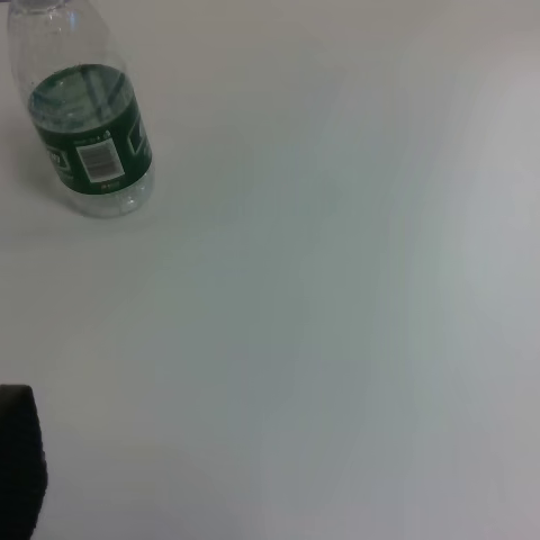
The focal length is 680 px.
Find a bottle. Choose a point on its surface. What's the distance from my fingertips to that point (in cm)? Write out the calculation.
Where the fingertips would meet: pixel (322, 448), depth ≈ 12.0 cm
Bottle: pixel (68, 66), depth ≈ 35.5 cm
Forward = object depth − fingertip depth = 35.5 − 12.0 = 23.5 cm
Right of the fingertips ≈ -12.3 cm
Down from the fingertips ≈ -13.8 cm
Straight-line distance = √(forward² + right² + down²) = √(23.5² + (-12.3)² + (-13.8)²) = 29.9 cm
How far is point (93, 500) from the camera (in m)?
0.33
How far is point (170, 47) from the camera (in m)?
0.54
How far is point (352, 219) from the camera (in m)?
0.44
